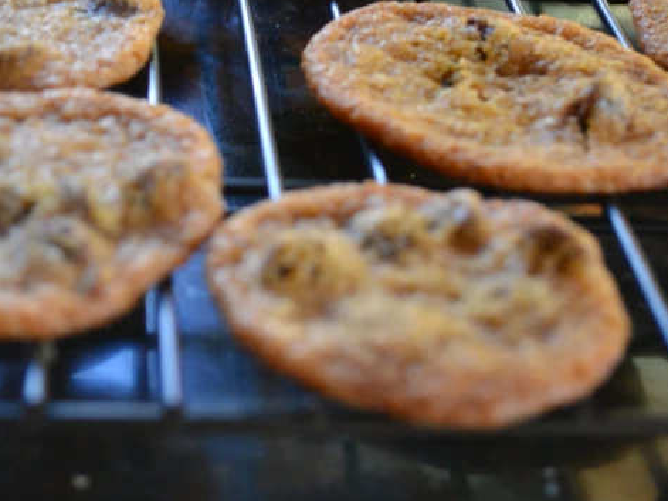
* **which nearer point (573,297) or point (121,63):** point (573,297)
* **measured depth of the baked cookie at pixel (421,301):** 31 cm
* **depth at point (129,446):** 33 cm
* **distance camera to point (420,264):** 31 cm
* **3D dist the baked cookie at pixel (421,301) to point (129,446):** 6 cm
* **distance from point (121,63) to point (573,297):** 11 cm
